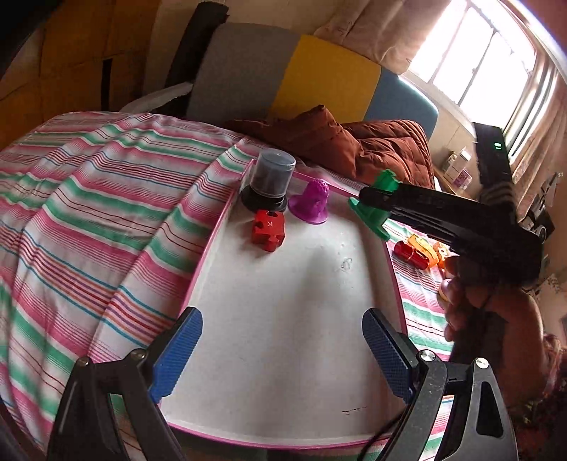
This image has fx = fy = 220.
camera depth of the red puzzle-piece block near <268, 229>: 0.219m
distance to the point at <358, 114> minus distance to the white pink-rimmed tray near <284, 319>: 0.585m
lens-to-capped grey canister near <271, 179> distance: 0.230m
distance the point at <437, 177> to the white pink-rimmed tray near <284, 319>: 1.229m
the point at <437, 177> z-depth: 0.930m
Euclidean the point at <325, 104>–the point at <378, 289>: 0.834m
the point at <378, 289> distance to camera: 0.231m
